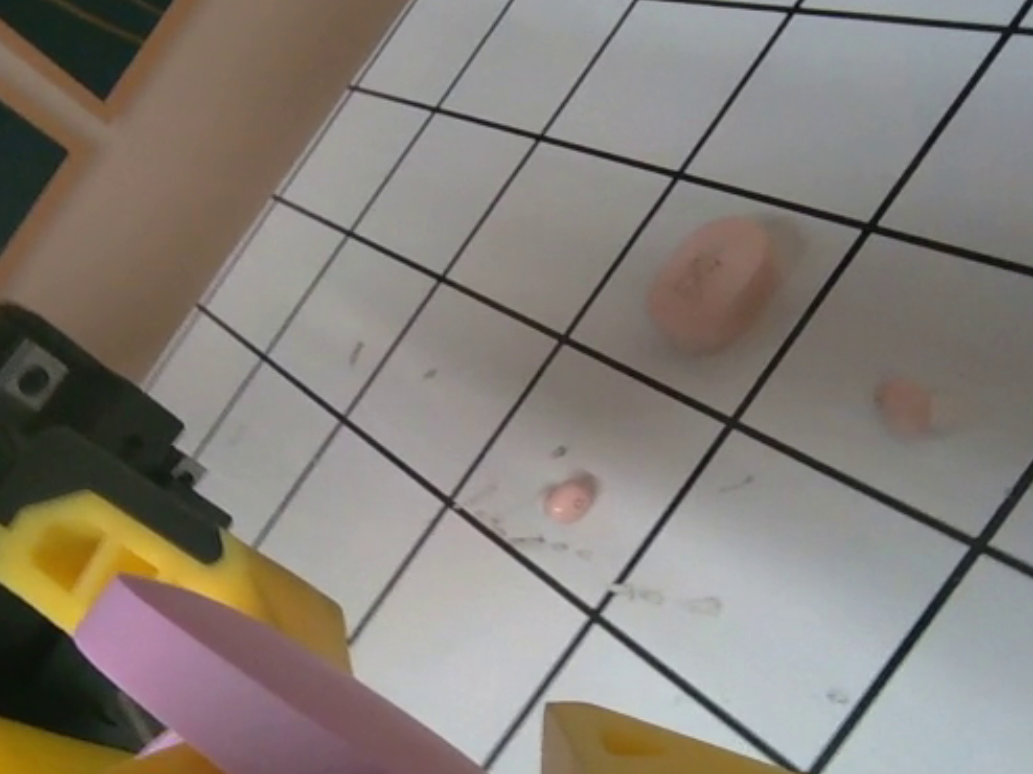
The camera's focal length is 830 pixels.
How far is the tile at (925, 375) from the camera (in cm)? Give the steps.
Real size ≈ 9.5 cm
Endpoints: (871, 483), (981, 264)
Apparent size = √((981 − 871)² + (483 − 264)²) = 245 px
Depth = focal length × real size / apparent size = 830 × 9.5 / 245 = 32.2 cm
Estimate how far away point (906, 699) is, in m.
0.28
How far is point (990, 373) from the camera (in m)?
0.30
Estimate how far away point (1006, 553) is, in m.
0.27
